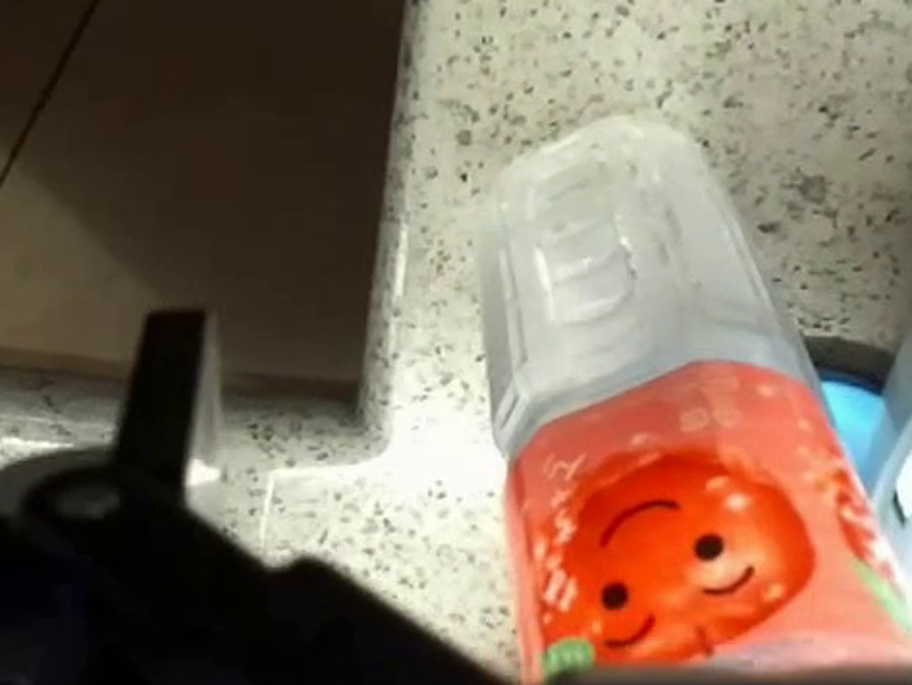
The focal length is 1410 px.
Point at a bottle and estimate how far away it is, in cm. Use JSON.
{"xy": [698, 552], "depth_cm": 27.5}
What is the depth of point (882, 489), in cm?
40.1
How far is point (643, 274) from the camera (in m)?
0.364
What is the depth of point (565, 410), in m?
0.333
